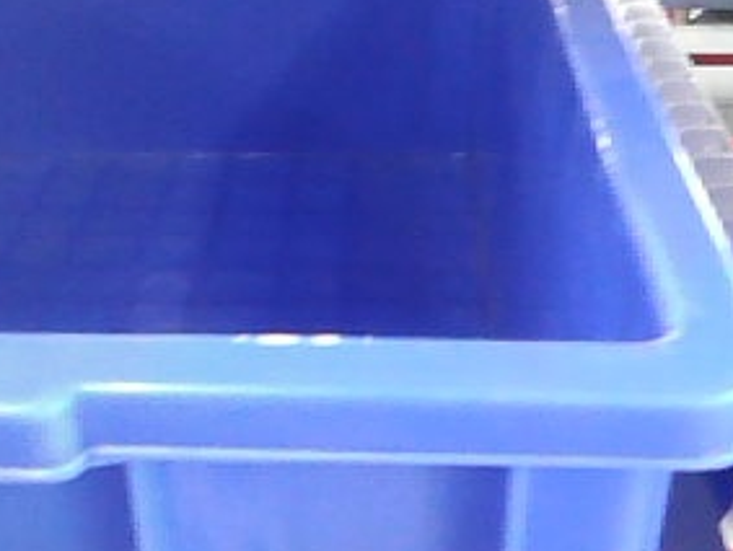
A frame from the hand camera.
The point at (301, 148) or the point at (268, 350): which one is nearer the camera?
=> the point at (268, 350)
Which is further into the scene, the point at (374, 497) or the point at (496, 21)?
=> the point at (496, 21)
Where along the depth axis is the point at (34, 425), counting from the camera? No need to be exact. Say it as you would aloud.
=> eight inches
How far is the point at (301, 148) away from the point at (374, 497)? No need to be exact. Say it as you would aloud.
=> eighteen inches
Quick one: the point at (692, 373) or the point at (42, 84), which is farther out from the camera?
=> the point at (42, 84)
